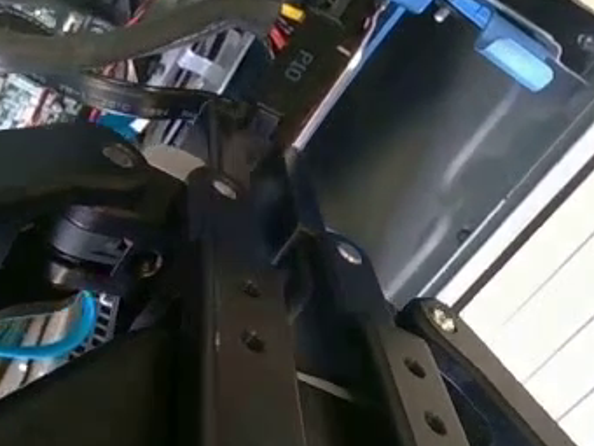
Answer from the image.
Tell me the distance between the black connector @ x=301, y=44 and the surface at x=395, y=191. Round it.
approx. 8 centimeters

